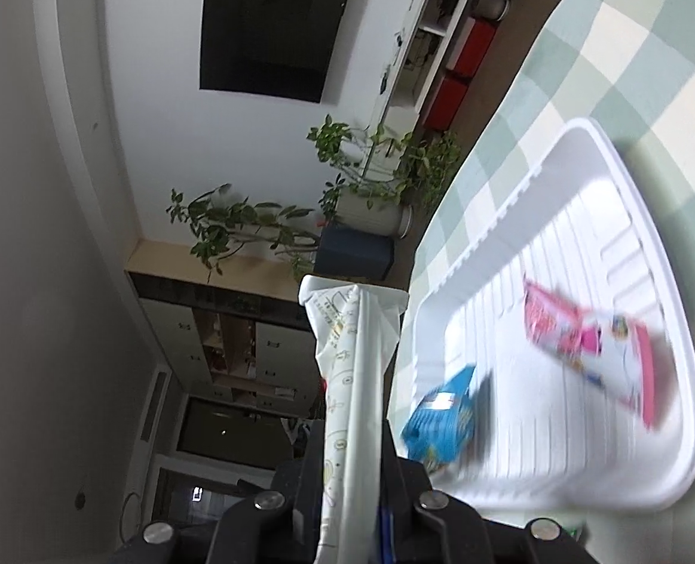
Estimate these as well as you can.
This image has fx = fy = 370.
How far apart are the white snack packet at column 352, row 401 and the spot at column 187, row 186 in real space, point to point, in metres? Return JSON.
=> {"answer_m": 2.94}
Which has more distance from the camera: the white snack packet at column 352, row 401 or the pink packet at column 594, row 351? Return JSON.
=> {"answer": "pink packet"}
Estimate how far the pink packet at column 594, row 351 lies from the spot at column 276, row 205 in the physical scene. Answer in metres. Return JSON.
=> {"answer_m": 2.68}
Give me the depth of the spot at column 187, row 186. Answer in metres. Return JSON.
=> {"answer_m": 2.63}
Find the depth of the spot at column 42, row 353. Answer in metres. Return JSON.
=> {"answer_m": 2.15}
Which is the far one, the spot at column 55, row 475 or the spot at column 188, row 74? Return JSON.
=> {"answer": "spot at column 55, row 475"}
Tell me how far it is between the spot at column 55, row 475 and the spot at column 188, row 74. Answer in metres. Return JSON.
=> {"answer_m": 3.43}
